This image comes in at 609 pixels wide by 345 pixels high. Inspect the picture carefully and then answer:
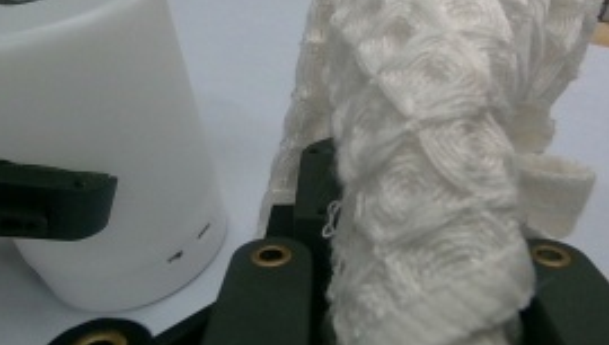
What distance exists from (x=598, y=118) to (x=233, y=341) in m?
0.290

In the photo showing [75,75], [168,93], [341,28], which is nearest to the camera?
[341,28]

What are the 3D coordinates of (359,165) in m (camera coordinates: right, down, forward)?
(0.008, -0.001, 0.070)

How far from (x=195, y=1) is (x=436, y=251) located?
1.539ft

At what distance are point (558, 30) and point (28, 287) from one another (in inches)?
9.21

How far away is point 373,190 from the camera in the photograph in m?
0.067

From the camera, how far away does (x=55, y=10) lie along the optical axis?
147 millimetres

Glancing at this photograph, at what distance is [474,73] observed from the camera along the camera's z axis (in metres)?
0.065

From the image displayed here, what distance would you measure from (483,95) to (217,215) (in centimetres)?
17.6

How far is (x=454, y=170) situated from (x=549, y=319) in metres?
0.023

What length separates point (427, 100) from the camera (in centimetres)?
6.5

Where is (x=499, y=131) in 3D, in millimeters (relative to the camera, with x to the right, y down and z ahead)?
(27, -6, 66)

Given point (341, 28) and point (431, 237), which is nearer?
point (431, 237)

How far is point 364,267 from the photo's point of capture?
0.066 m

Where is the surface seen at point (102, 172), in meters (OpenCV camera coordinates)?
(-0.067, 0.000, 0.169)

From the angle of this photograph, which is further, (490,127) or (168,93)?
(168,93)

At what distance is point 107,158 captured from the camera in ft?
0.550

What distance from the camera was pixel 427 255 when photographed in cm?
6.2

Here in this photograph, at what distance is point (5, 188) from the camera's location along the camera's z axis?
146 millimetres

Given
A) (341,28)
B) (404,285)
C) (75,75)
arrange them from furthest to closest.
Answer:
1. (75,75)
2. (341,28)
3. (404,285)

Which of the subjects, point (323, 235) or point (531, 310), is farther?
point (323, 235)

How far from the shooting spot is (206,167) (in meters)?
0.213

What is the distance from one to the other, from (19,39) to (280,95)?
0.204 metres
